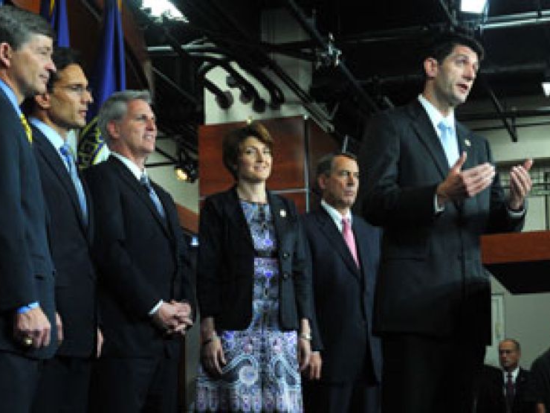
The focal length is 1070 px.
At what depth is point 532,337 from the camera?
42.6ft

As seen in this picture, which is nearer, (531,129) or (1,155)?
(1,155)

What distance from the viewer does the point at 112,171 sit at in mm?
3720

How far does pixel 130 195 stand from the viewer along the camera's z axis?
12.1ft

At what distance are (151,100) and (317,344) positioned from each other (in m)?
1.20

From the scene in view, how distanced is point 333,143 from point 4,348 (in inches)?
335

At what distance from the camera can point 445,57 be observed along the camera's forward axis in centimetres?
305

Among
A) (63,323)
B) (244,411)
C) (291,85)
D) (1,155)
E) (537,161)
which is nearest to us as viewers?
(1,155)

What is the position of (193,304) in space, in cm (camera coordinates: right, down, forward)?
(-29, 35, 386)

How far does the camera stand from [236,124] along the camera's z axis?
10.1 meters

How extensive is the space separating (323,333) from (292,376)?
3.04ft

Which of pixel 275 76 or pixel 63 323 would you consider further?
pixel 275 76

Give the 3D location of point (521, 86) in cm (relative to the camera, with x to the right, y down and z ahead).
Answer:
(278, -135, 1200)

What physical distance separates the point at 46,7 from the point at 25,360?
2.42 m

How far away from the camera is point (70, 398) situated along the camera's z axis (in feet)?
9.99

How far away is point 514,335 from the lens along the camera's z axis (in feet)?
42.8

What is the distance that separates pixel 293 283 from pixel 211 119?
6.50 metres

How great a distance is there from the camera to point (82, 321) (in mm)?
3049

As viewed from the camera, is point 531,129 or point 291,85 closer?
point 291,85

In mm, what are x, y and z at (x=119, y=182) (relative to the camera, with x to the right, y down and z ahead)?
(-536, -82, 3691)

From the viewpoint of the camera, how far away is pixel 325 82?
10.7 meters

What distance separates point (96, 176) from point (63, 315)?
81 cm

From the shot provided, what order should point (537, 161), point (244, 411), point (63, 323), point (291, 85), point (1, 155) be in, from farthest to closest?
point (537, 161)
point (291, 85)
point (244, 411)
point (63, 323)
point (1, 155)
